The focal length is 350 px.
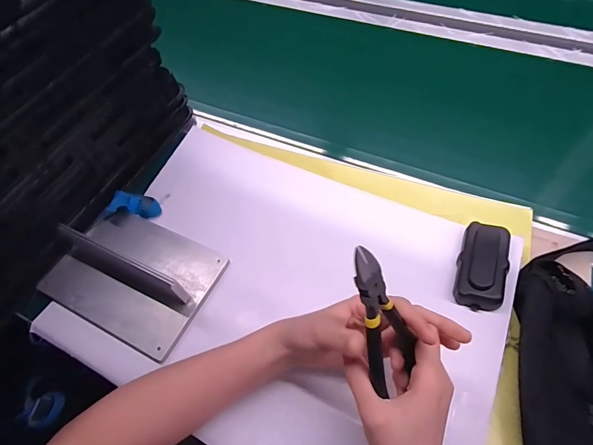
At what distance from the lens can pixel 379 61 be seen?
847 millimetres

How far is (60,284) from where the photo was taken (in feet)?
1.417

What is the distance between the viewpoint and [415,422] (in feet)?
0.821

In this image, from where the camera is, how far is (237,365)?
33.1cm

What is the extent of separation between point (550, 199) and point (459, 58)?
43.3 cm

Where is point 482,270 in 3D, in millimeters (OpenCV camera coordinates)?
(211, 55, 386)

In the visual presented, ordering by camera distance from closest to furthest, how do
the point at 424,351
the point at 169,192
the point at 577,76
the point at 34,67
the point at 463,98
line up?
the point at 424,351 → the point at 34,67 → the point at 169,192 → the point at 577,76 → the point at 463,98

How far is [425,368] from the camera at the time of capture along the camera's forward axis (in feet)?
0.863

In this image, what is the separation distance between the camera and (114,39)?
429 millimetres

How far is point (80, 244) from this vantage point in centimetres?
44.6

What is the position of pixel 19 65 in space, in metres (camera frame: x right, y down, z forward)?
(-0.275, -0.155, 0.349)

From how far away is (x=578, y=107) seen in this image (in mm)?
758

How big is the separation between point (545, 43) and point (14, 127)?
87.2 centimetres

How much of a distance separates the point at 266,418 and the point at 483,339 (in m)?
0.242

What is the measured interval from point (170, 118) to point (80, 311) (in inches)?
12.51

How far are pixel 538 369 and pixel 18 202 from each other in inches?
22.58

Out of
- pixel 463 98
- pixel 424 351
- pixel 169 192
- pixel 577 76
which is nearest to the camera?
pixel 424 351

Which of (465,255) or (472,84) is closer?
(465,255)

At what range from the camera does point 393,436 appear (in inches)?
9.76

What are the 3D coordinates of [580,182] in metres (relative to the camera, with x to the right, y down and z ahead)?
(0.705, -0.097, 0.852)

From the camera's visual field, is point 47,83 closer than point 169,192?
Yes

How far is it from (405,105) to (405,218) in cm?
53.5
